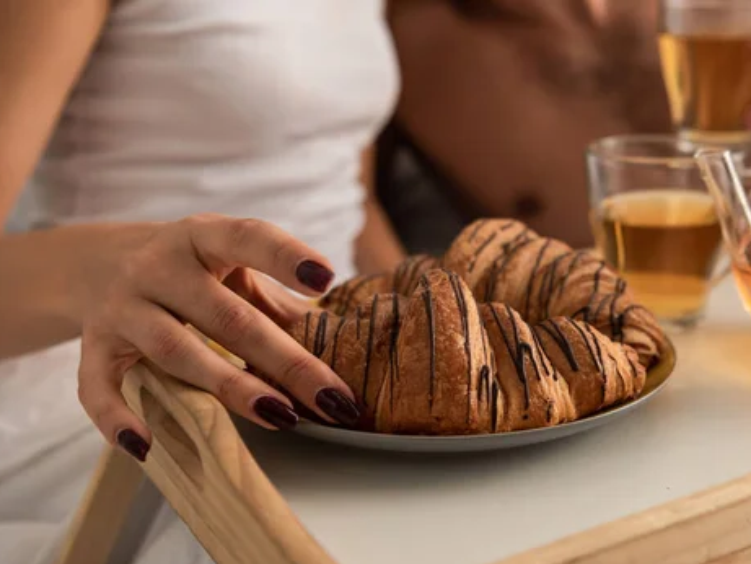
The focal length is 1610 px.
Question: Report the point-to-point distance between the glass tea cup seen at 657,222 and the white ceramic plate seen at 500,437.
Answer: 0.243 m

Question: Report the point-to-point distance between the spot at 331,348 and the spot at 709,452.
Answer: 0.164 m

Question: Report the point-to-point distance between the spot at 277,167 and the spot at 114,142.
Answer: 0.124 m

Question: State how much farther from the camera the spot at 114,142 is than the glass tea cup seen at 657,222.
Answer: 0.218 m

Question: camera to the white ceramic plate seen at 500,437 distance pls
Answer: 0.643 m

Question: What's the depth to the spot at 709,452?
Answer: 0.672 m

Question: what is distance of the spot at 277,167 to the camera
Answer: 1.139 m

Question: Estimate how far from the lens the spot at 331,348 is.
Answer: 0.671 m

